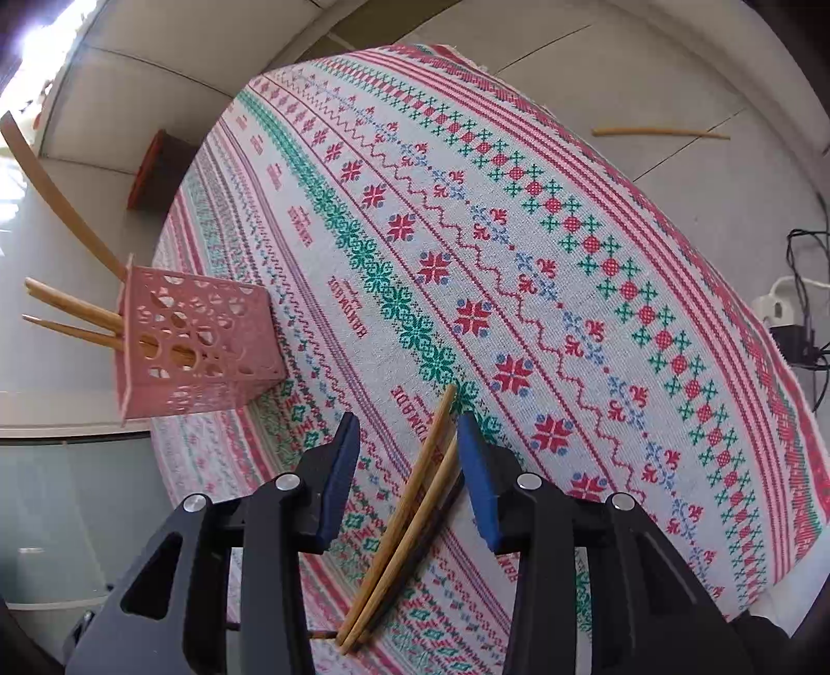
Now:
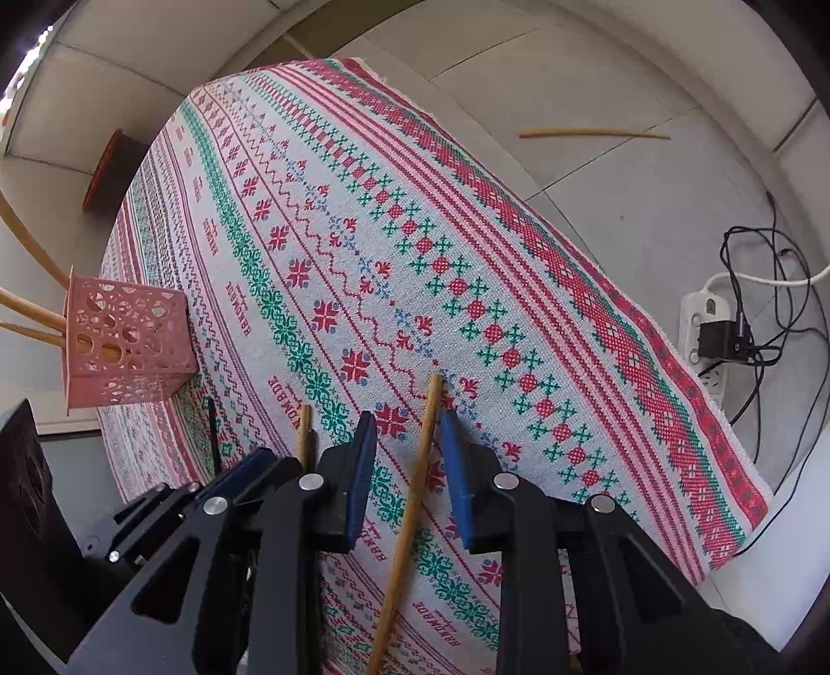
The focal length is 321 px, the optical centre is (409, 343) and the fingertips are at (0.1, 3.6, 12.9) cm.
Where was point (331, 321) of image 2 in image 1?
[481, 323]
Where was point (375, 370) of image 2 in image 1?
[538, 379]
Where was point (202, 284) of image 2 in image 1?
[292, 279]
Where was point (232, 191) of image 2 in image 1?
[326, 176]
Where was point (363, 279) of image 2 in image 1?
[522, 277]
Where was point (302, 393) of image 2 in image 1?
[436, 406]
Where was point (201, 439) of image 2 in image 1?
[287, 453]
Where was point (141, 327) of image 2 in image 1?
[217, 327]
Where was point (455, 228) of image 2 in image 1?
[621, 229]
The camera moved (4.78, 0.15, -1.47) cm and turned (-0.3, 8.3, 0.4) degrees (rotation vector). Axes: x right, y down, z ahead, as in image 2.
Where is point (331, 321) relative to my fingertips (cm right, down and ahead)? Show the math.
Same point in image 1: (481, 323)
Lens distortion: small
Without the rotation = (481, 323) rotated by (0.3, -8.3, -0.4) degrees = (433, 321)
Shift in x = 433 - 331 = 102 px
Pixels from centre = 433 - 409 = 24 px
Depth = (focal length * move right - pixels from centre * move ahead) / shift = (321 * 4.78 - 24 * (-1.47)) / 102 = (1534.38 - (-35.28)) / 102 = 1569.66 / 102 = 15.4 cm
Right of the camera = (x - centre x) * depth / focal length = (331 - 409) * 15.4 / 321 = -3.7 cm
Down from the camera = (y - centre y) * depth / focal length = (321 - 343) * 15.4 / 321 = -1.1 cm
From the fingertips = (right, down, depth) - fingertips = (-3.7, -1.1, 15.4) - (0.1, 3.6, 12.9) = (-3.8, -4.7, 2.5) cm
Would the fingertips close on that exact spot? no
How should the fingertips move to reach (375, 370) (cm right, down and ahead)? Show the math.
Same point in image 1: (538, 379)
Lens distortion: small
Without the rotation = (538, 379) rotated by (0.3, -8.3, -0.4) degrees = (487, 375)
Shift in x = 487 - 375 = 112 px
Pixels from centre = 487 - 409 = 78 px
Depth = (focal length * move right - pixels from centre * move ahead) / shift = (321 * 4.78 - 78 * (-1.47)) / 112 = (1534.38 - (-114.66)) / 112 = 1649.04 / 112 = 14.7 cm
Right of the camera = (x - centre x) * depth / focal length = (375 - 409) * 14.7 / 321 = -1.6 cm
Down from the camera = (y - centre y) * depth / focal length = (370 - 343) * 14.7 / 321 = 1.2 cm
From the fingertips = (right, down, depth) - fingertips = (-1.6, 1.2, 14.7) - (0.1, 3.6, 12.9) = (-1.7, -2.4, 1.8) cm
Would the fingertips close on that exact spot? no
